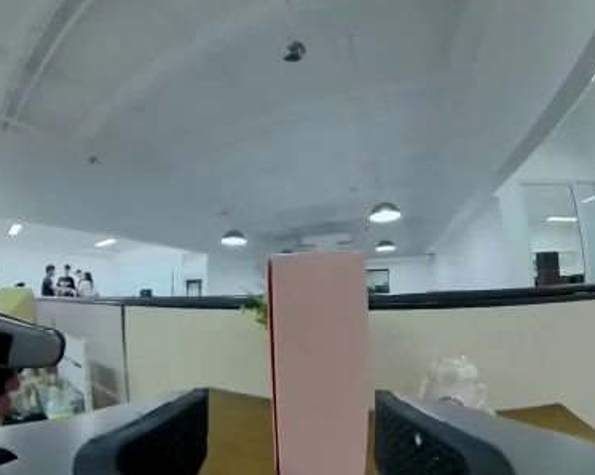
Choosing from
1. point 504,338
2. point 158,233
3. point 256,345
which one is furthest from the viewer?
point 158,233

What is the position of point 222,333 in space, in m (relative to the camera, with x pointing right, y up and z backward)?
(-0.224, -0.284, -0.656)

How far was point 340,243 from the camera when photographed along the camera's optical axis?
21.338 ft

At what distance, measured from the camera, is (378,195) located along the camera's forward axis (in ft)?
17.283

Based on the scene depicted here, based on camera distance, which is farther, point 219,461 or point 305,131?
point 305,131

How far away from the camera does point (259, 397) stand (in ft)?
1.864

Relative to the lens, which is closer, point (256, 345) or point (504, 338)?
point (504, 338)

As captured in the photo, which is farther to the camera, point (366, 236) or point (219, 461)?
point (366, 236)

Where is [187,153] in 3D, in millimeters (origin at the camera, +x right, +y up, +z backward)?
(-1793, 1431, -3745)

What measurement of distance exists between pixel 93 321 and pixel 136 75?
278.1 cm

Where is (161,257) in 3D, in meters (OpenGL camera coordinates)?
(-3.286, -0.411, -5.338)

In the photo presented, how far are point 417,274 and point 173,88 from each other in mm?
6213

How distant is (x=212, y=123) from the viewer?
3.220 meters

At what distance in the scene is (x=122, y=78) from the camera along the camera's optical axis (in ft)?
7.296

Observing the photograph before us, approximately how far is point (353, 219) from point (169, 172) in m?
4.468

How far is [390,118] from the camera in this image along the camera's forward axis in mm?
3252

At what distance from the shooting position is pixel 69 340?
747mm

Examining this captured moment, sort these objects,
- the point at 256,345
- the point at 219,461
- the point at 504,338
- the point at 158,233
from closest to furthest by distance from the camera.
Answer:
the point at 219,461
the point at 504,338
the point at 256,345
the point at 158,233

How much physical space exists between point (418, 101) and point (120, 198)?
486.5 cm

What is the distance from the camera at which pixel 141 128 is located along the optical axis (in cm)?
303.3

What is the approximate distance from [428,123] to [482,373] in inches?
149.16

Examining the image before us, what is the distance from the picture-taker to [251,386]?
0.585m

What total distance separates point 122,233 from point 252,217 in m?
3.081
